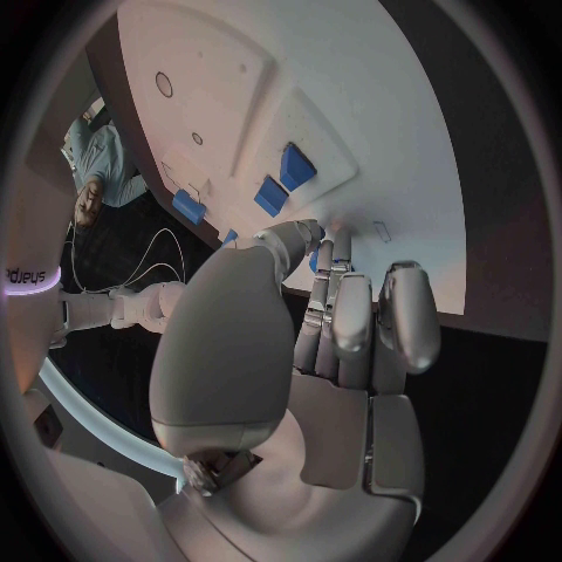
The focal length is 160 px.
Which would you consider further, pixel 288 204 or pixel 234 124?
pixel 288 204

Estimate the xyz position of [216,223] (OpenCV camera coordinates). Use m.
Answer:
(-0.140, -0.098, 0.306)

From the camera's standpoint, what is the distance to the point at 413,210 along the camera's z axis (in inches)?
2.97

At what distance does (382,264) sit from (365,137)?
9.8cm

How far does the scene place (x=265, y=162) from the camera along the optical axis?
0.10 metres

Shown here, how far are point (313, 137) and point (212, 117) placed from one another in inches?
3.01

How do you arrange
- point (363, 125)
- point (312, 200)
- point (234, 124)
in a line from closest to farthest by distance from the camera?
point (363, 125)
point (234, 124)
point (312, 200)

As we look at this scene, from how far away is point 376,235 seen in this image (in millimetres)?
112

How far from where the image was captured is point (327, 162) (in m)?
0.08

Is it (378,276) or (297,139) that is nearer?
(297,139)

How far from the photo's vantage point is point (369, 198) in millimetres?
91

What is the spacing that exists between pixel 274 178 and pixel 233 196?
0.300 feet

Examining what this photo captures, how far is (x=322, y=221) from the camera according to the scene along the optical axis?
135mm

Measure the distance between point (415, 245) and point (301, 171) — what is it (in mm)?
94

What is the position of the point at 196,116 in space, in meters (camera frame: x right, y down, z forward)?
(-0.069, -0.105, 0.089)

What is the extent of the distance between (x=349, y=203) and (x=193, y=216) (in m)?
0.26

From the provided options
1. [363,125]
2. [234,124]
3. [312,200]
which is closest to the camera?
[363,125]

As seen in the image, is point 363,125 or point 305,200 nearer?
point 363,125

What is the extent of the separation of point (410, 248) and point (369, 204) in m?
0.04

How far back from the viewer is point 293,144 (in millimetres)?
80

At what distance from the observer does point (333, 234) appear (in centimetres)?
14.1

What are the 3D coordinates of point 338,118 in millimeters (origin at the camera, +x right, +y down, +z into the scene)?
(28, -67, 62)

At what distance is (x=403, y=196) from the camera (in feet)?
0.24
